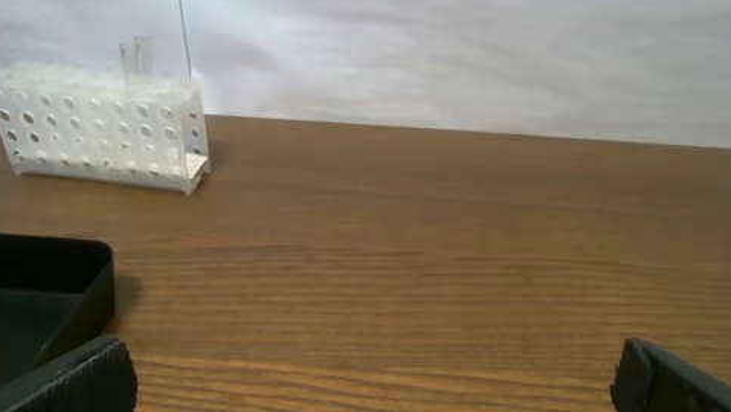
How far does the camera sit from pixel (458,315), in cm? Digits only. 35.6
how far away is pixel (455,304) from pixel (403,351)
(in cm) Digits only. 6.3
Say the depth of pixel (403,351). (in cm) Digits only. 32.4
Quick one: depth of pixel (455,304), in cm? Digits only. 36.5
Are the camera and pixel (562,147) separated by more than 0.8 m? No.
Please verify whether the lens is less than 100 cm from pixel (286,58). Yes.
